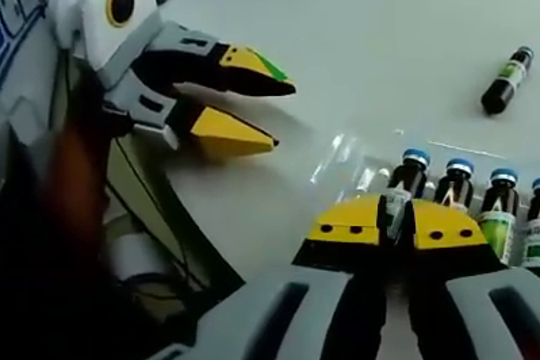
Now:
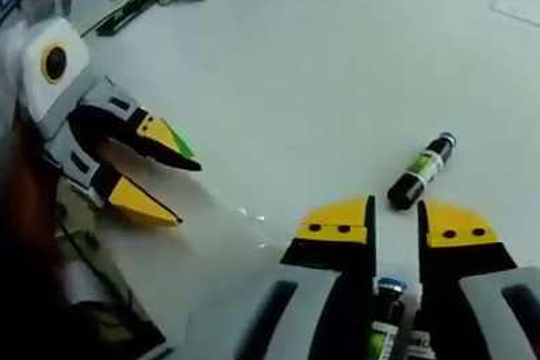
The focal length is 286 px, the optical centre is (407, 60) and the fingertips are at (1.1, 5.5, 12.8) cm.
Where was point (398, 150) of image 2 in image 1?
[477, 68]
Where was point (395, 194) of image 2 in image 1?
[489, 98]
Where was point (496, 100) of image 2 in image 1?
out of view
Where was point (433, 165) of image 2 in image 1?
[519, 72]
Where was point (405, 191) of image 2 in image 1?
[499, 94]
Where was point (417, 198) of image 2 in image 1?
[508, 101]
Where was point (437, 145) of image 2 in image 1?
[519, 56]
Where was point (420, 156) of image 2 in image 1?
[506, 65]
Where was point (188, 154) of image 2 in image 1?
[281, 78]
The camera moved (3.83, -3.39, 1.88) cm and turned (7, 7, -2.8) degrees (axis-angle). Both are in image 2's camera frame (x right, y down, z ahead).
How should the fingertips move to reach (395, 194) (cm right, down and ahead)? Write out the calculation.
Match in image 1: (489, 98)
Lens distortion: too large to triangulate
Depth ≈ 16.6 cm
Right of the camera ≈ -0.7 cm
Down from the camera ≈ 8.4 cm
From the fingertips = (right, down, depth) - fingertips = (-0.7, 8.4, 16.6) - (1.1, 5.5, 12.8) = (-1.8, 2.9, 3.8) cm
Would the fingertips close on that exact spot? no
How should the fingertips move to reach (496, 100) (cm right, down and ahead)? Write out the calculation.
Match in image 1: out of view, so can't triangulate
Depth ≈ 27.5 cm
Right of the camera ≈ 8.9 cm
Down from the camera ≈ 4.0 cm
From the fingertips = (right, down, depth) - fingertips = (8.9, 4.0, 27.5) - (1.1, 5.5, 12.8) = (7.8, -1.5, 14.7) cm
Would the fingertips close on that exact spot? no
